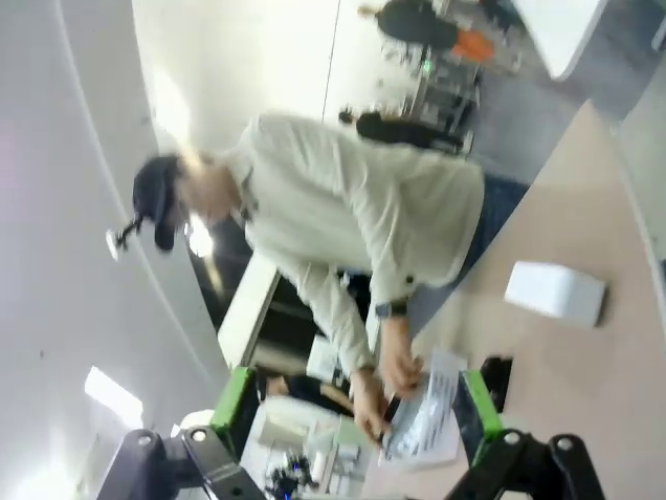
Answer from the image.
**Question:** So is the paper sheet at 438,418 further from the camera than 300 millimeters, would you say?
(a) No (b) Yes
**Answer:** (b) Yes

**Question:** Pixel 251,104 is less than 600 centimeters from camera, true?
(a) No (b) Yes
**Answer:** (b) Yes

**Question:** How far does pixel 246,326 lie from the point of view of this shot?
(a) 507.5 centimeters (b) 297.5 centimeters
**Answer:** (a) 507.5 centimeters

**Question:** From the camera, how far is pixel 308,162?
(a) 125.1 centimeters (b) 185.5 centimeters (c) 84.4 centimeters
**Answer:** (c) 84.4 centimeters

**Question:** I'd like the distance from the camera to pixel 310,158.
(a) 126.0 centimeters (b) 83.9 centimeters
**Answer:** (b) 83.9 centimeters

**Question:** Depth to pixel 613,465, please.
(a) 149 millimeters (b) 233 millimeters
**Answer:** (b) 233 millimeters

